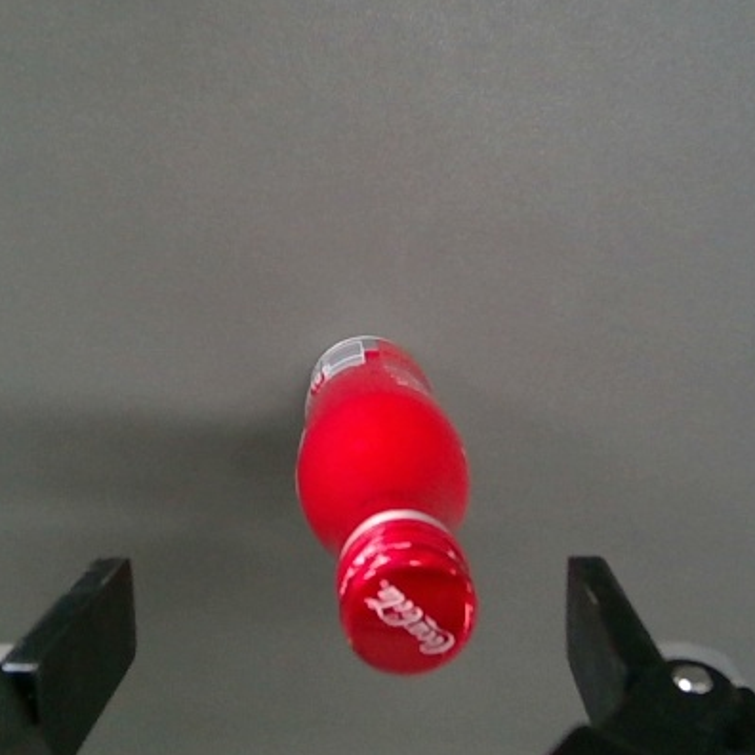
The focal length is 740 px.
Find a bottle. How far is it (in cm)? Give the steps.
Pixel: (382, 477)
Edges: (314, 529), (467, 478)
Apparent size = sqrt((467 - 314)^2 + (529 - 478)^2) = 161 px
True size ≈ 4.2 cm
Distance from the camera = focal length * true size / apparent size = 740 * 4.2 / 161 = 19.3 cm
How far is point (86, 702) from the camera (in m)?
0.119
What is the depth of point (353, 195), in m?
0.310
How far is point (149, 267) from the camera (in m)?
0.305
